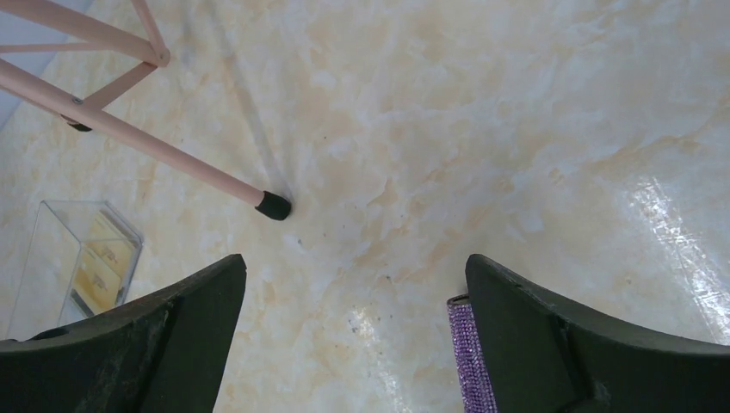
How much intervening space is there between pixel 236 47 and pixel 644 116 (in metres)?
0.325

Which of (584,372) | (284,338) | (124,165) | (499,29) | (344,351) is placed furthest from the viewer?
(124,165)

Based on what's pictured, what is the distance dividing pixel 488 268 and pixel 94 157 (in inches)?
20.29

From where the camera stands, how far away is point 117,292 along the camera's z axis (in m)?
0.430

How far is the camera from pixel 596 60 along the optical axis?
0.213m

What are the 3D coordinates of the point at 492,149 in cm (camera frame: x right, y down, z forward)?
(8.2, -3.9, 24.0)

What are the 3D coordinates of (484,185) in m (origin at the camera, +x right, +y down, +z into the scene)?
(0.077, -0.015, 0.243)

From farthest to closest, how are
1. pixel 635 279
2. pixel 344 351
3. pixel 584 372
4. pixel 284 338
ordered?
pixel 284 338 → pixel 344 351 → pixel 635 279 → pixel 584 372

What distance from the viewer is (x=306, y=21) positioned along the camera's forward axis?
30.9cm

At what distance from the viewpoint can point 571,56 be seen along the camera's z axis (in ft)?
0.718

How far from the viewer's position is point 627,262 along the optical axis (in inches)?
8.12

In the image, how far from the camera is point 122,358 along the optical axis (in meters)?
0.072

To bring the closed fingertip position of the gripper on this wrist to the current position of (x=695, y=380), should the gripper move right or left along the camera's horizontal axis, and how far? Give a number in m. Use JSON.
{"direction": "right", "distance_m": 0.047}

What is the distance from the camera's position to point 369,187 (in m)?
0.282

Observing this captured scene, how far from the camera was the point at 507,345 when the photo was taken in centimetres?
10.7

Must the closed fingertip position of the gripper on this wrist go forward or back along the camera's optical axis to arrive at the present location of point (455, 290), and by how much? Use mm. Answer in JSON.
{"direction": "forward", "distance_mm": 103}

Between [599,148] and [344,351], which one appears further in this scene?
[344,351]

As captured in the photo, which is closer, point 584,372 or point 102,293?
point 584,372

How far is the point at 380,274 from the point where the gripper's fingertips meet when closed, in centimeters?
13.3

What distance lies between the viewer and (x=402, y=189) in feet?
0.883

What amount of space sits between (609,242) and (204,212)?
0.338m

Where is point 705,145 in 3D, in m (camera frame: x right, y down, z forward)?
(0.176, -0.033, 0.191)

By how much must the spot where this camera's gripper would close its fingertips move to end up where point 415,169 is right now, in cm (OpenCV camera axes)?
(3.9, -4.8, 11.6)

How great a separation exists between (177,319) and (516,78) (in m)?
0.228

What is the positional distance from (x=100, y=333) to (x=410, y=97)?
0.776 ft

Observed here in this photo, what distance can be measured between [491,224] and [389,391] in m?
0.144

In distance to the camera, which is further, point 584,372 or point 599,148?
point 599,148
